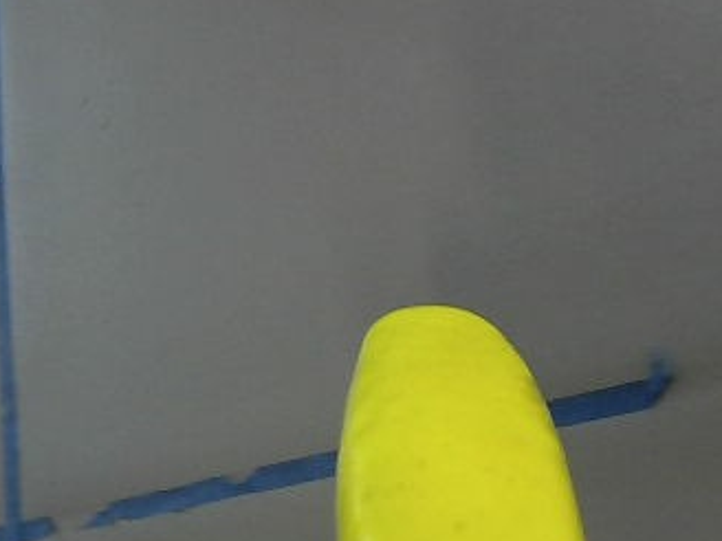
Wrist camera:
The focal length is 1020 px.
Question: For this photo, is point [604, 478] or point [186, 18] closer to the camera? Answer in a sentence.
Answer: It's point [604, 478].

Question: Please compute the straight-line distance between point [621, 335] and point [540, 337]. Measure in centimetres. A rough figure will do. Answer in a sentence.
Answer: I'd say 3 centimeters.

Question: Taking point [621, 335] as the reference, how far behind it is point [177, 78] in depth? Measure in centimetres. A rough figure will do. Tell me briefly.
Answer: Approximately 13 centimeters.

